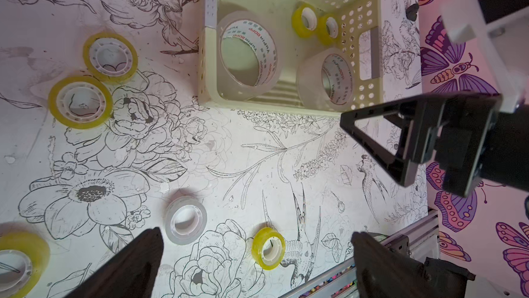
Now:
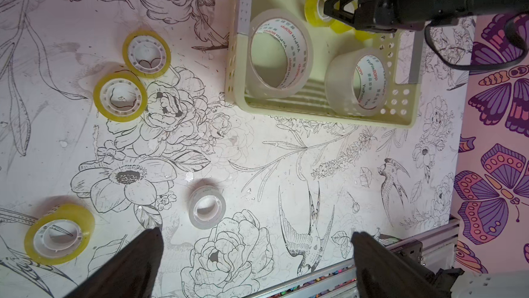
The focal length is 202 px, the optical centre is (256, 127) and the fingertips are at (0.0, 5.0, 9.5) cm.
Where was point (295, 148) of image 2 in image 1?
[275, 150]
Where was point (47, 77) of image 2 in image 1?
out of view
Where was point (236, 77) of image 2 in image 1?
[207, 70]
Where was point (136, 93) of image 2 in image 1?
[100, 99]
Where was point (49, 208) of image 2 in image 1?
out of view
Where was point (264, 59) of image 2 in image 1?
[235, 63]
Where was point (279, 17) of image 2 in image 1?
[246, 19]
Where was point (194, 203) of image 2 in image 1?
[171, 216]
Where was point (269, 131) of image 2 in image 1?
[247, 134]
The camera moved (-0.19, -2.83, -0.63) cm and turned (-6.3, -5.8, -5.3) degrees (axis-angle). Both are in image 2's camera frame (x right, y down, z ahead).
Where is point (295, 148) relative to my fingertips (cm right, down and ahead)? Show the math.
Match in image 1: (275, 150)
Lens distortion: small
Corrected for the turn = (275, 150) rotated by (6.3, 5.8, 5.3) degrees = (294, 130)
Parallax in y = 130 - 148 = -18 px
Pixels from centre = 130 - 127 = 3 px
Depth = (focal length * move down - pixels from centre * move ahead) / parallax = (202 * (-2.83) - 3 * (-0.63)) / (-18) = (-571.66 - (-1.89)) / (-18) = -569.77 / (-18) = 31.7 cm
Right of the camera ≈ 6.2 cm
Down from the camera ≈ 3.1 cm
From the fingertips = (right, down, depth) - fingertips = (6.2, 3.1, 31.7) - (0.0, 5.0, 9.5) = (6.2, -1.9, 22.2) cm
Between the fingers? no
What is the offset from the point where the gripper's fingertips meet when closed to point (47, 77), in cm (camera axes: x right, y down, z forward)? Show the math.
Match in image 1: out of view, so can't triangulate
Estimated depth ≈ 19.3 cm
Right of the camera ≈ -20.1 cm
Down from the camera ≈ -4.5 cm
From the fingertips = (right, down, depth) - fingertips = (-20.1, -4.5, 19.3) - (0.0, 5.0, 9.5) = (-20.1, -9.5, 9.8) cm
Between the fingers? no
